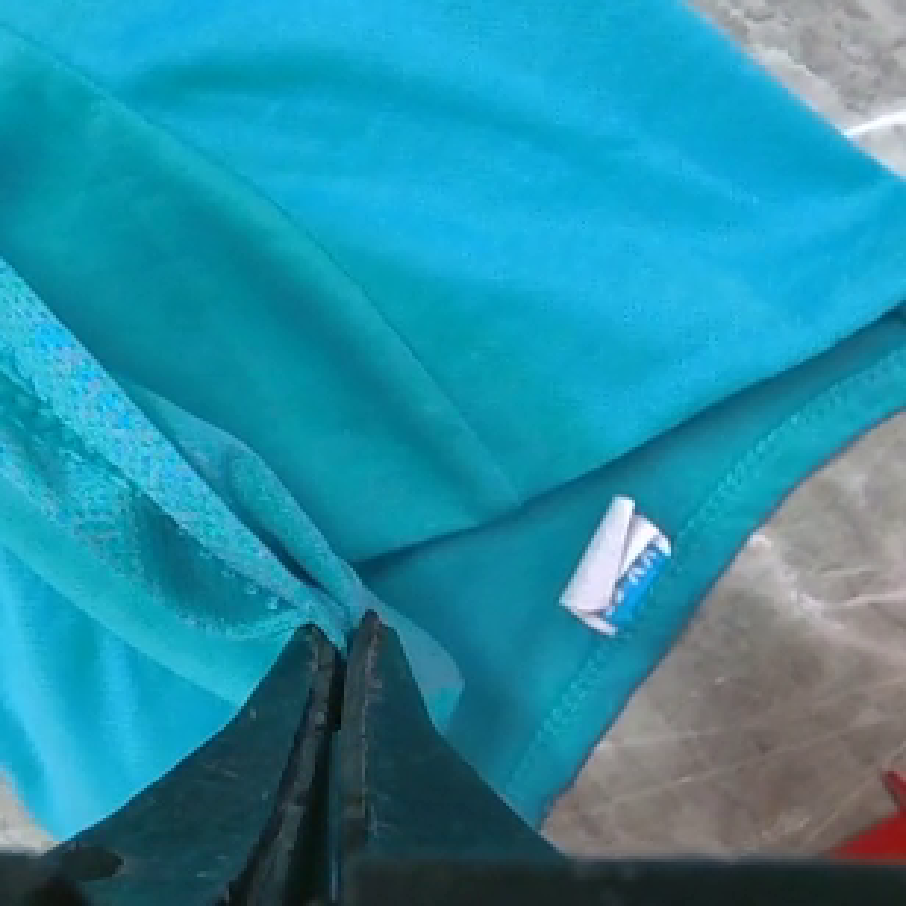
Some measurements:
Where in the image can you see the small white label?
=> (616, 566)
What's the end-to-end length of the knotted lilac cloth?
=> I can't tell, because I don't see any knotted lilac cloth.
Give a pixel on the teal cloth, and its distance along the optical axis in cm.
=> (310, 160), 24.0 cm
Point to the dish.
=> I don't see any dish in this image.
